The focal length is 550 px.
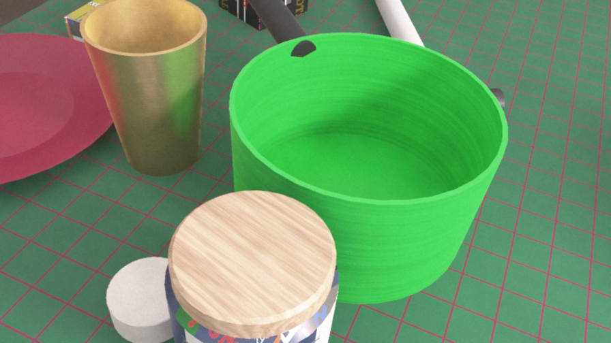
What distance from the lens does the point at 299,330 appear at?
239 millimetres

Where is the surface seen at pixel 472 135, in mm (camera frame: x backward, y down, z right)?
(-379, -25, 115)

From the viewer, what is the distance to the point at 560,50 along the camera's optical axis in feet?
1.943

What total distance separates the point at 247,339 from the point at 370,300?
12.8cm

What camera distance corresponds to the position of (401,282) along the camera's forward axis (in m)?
0.334

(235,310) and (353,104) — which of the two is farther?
(353,104)

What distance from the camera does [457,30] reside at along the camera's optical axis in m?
0.607

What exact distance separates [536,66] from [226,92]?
0.319 m

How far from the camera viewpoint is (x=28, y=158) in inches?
15.84

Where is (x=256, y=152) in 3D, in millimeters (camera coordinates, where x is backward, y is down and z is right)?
(-299, -11, -27)

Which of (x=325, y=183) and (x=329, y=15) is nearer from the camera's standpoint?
(x=325, y=183)

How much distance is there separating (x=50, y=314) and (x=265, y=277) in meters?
0.164

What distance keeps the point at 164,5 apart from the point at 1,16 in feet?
5.769

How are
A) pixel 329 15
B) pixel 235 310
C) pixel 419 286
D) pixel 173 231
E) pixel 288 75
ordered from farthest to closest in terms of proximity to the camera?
1. pixel 329 15
2. pixel 288 75
3. pixel 173 231
4. pixel 419 286
5. pixel 235 310

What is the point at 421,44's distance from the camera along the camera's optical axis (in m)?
0.534

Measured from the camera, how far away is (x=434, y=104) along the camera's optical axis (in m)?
0.406

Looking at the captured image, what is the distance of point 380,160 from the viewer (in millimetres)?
437
